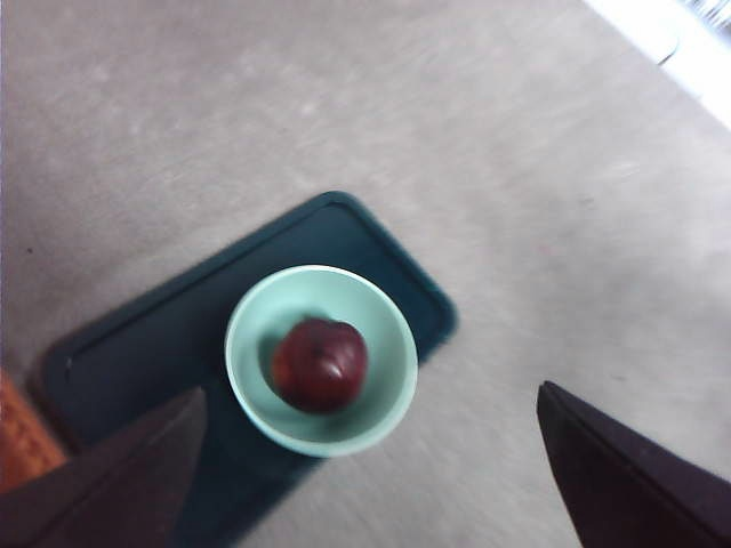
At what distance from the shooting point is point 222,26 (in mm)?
508

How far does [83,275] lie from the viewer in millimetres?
357

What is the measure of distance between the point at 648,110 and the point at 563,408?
2.297ft

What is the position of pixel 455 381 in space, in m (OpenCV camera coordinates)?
(0.064, 0.085, 0.410)

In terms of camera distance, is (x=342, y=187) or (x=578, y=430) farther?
(x=342, y=187)

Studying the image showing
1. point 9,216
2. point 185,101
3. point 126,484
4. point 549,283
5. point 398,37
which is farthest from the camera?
point 398,37

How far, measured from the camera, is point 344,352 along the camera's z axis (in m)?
0.326

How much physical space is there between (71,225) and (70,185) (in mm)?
35

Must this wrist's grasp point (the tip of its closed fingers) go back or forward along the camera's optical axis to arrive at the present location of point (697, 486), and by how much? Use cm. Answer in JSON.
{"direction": "back", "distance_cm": 4.6}

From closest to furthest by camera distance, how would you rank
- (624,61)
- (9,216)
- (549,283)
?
1. (9,216)
2. (549,283)
3. (624,61)

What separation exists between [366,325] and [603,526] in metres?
0.282

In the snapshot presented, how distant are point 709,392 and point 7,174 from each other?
617mm

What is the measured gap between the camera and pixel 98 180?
0.393 meters

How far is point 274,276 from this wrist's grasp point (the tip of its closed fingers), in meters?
0.235

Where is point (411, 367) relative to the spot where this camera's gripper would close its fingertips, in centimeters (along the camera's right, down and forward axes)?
(2.3, 3.1, 21.4)

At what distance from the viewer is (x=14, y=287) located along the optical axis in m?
0.339

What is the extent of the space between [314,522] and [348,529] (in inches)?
0.91

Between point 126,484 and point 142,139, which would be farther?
point 142,139

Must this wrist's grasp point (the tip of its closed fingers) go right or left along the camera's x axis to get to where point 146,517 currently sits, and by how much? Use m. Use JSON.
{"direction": "left", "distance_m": 0.043}

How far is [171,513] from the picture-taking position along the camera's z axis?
0.348ft

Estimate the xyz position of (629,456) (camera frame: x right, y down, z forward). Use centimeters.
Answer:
(4.3, 3.0, 8.7)

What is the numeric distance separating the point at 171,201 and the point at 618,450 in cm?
38.3

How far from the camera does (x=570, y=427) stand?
0.339 feet

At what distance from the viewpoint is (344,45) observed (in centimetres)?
55.3

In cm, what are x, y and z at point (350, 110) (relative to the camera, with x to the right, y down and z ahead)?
(-2.4, -16.2, 51.1)

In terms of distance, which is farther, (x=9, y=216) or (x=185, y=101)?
(x=185, y=101)

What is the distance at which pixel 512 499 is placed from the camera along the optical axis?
1.246 feet
